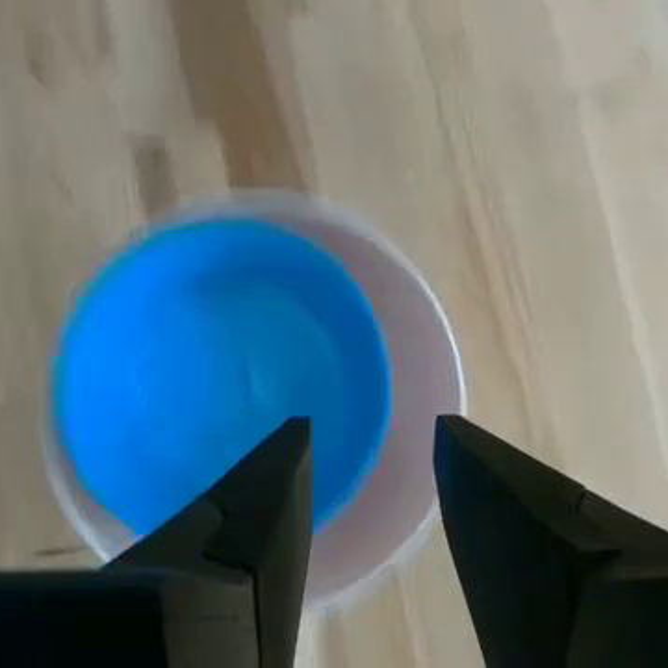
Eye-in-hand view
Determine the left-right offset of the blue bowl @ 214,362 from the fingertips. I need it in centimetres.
5.6 centimeters left
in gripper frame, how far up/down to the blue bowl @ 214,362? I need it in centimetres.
4.2 centimeters down
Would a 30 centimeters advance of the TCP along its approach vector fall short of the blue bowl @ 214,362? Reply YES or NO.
NO
